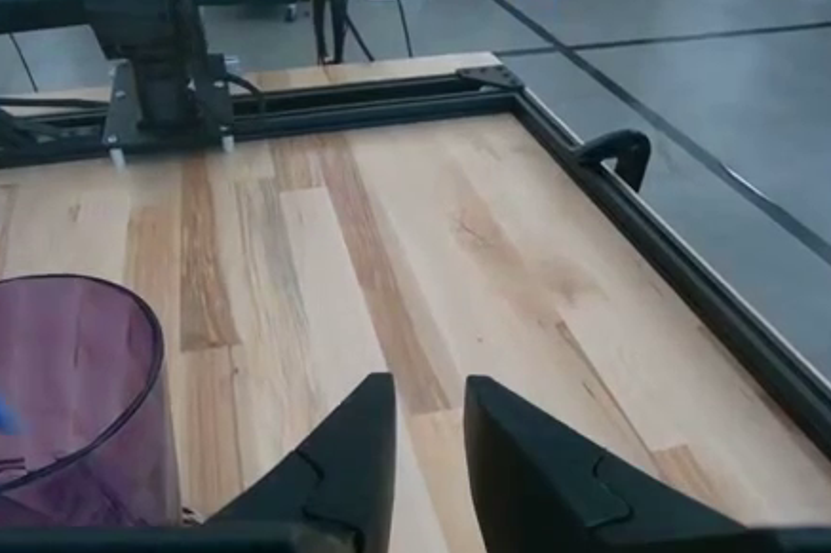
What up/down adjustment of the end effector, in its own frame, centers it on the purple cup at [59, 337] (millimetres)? 38 millimetres down
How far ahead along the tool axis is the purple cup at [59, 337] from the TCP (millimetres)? 109 millimetres
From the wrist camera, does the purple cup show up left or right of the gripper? left
